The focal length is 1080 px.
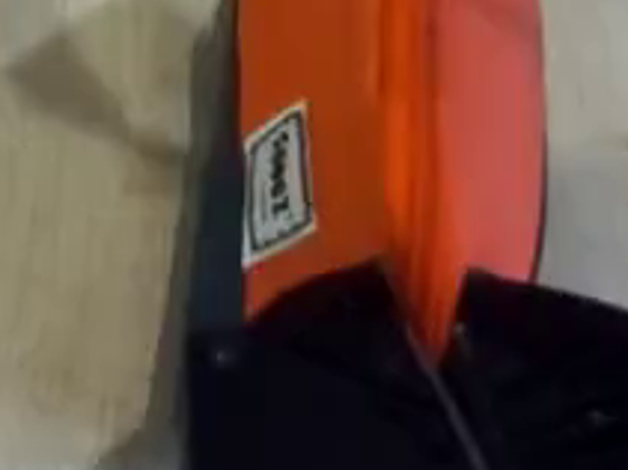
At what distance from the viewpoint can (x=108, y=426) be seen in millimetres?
251

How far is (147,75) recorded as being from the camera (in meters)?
0.308

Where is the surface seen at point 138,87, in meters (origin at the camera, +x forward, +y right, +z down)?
(0.305, -0.050, -0.042)

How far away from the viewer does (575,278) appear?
0.327 m

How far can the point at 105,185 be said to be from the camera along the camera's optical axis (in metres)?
0.284

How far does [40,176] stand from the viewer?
10.95 inches

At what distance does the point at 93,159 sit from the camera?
0.287m

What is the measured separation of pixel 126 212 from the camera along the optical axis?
0.282m

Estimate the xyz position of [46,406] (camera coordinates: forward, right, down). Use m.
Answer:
(0.248, -0.062, 0.040)

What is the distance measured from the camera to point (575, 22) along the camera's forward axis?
0.388 metres

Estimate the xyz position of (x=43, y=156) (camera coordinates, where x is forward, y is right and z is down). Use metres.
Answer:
(0.282, -0.072, -0.021)

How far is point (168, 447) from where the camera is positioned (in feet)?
0.836
